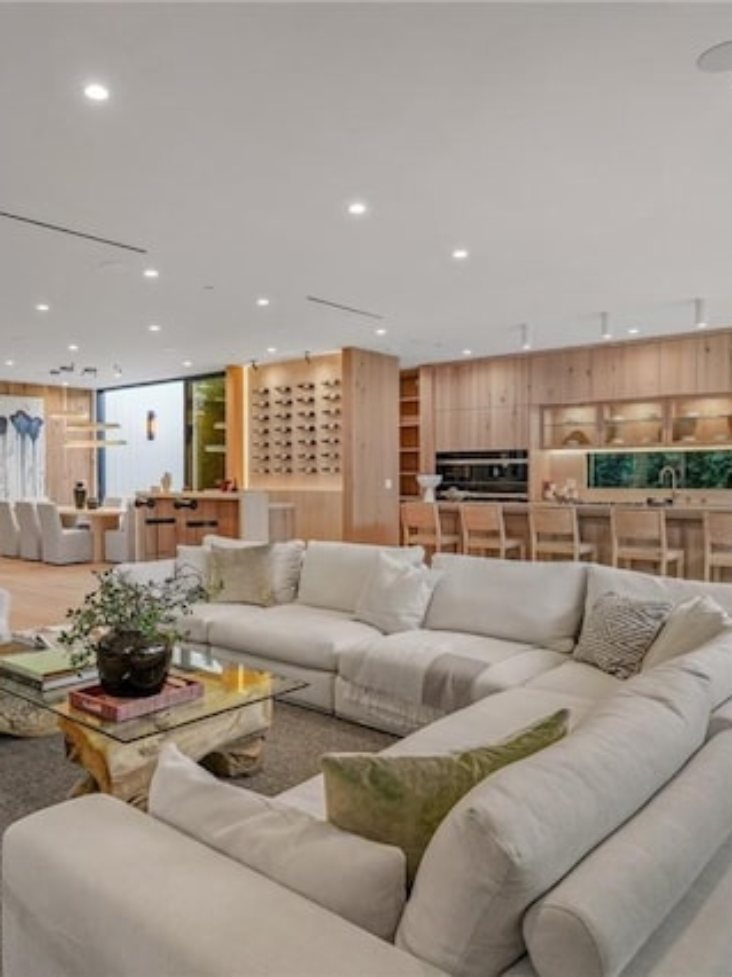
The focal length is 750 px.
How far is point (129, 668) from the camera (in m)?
2.58
